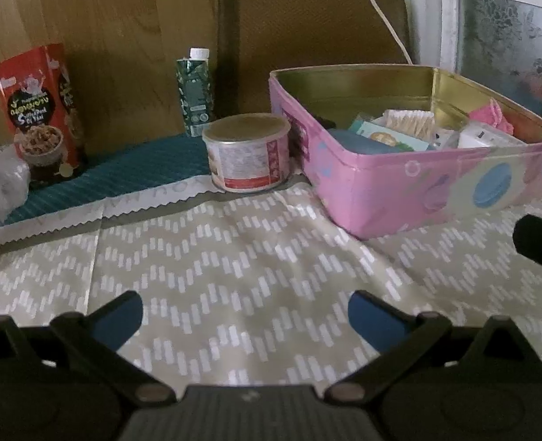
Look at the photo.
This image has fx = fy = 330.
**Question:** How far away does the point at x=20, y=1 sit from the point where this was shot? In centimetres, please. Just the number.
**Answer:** 28.2

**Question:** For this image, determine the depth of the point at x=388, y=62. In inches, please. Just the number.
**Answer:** 19.6

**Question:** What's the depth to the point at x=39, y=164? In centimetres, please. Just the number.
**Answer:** 33.7

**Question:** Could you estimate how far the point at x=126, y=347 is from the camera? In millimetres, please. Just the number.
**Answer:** 169

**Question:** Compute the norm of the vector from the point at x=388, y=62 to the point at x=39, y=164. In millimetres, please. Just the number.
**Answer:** 562

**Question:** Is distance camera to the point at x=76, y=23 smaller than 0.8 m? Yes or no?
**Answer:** Yes.

